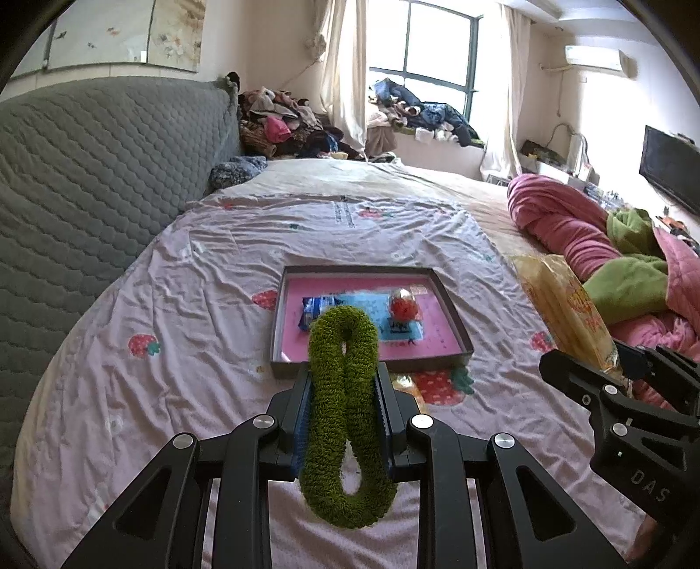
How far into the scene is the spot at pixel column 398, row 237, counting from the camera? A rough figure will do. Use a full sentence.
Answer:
Along the camera's viewing axis, the spot at pixel column 398, row 237 is 68 centimetres out.
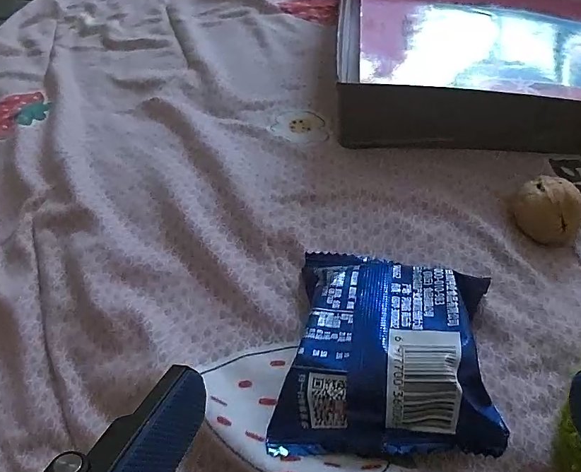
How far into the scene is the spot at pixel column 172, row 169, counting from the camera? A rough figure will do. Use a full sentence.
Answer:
Along the camera's viewing axis, the spot at pixel column 172, row 169 is 21 centimetres out.
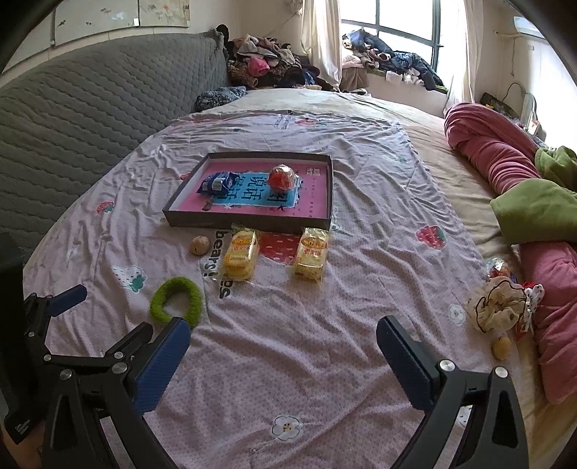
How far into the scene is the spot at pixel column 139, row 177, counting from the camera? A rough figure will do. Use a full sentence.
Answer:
Along the camera's viewing axis, the spot at pixel column 139, row 177 is 53 centimetres out.
